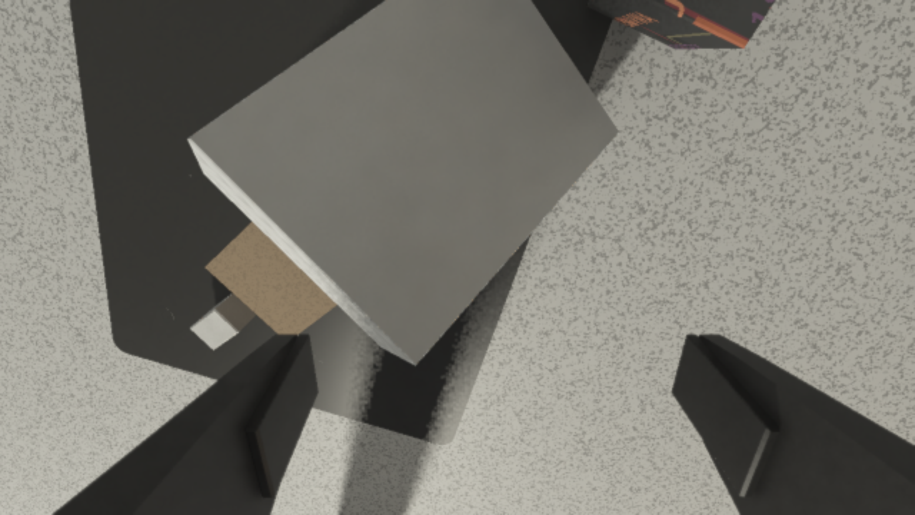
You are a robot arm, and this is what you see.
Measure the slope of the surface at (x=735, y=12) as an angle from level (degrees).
~0 degrees
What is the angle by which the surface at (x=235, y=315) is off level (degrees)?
~89 degrees
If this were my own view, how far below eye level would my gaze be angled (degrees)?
~63 degrees
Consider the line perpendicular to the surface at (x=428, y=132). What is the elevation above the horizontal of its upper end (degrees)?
~48 degrees
